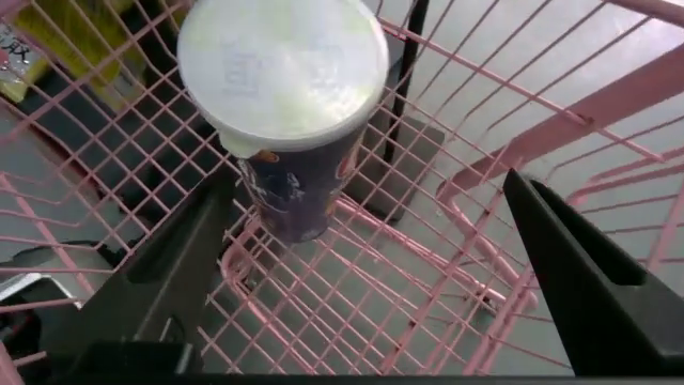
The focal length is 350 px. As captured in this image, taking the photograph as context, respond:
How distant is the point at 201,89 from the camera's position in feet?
0.395

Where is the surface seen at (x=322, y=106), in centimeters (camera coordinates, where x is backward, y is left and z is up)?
(-12.7, 0.8, 3.2)

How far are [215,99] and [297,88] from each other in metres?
0.029

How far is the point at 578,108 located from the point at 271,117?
273 millimetres

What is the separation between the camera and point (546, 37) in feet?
3.862

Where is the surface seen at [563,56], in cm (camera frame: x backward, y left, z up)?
(-119.1, -75.9, 48.1)

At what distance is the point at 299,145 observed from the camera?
0.411ft

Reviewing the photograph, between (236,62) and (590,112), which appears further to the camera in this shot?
(590,112)

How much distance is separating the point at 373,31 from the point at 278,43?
1.52 inches

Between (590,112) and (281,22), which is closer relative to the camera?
(281,22)

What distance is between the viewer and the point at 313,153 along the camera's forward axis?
135 millimetres

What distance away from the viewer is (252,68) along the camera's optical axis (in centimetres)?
12.6

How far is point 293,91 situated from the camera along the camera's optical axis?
12.6cm

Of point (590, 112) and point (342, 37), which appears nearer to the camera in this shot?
point (342, 37)

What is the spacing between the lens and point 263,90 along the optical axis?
4.89 inches

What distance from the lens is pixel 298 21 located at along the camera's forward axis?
133 mm

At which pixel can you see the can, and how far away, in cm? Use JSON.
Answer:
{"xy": [286, 107], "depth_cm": 12.4}
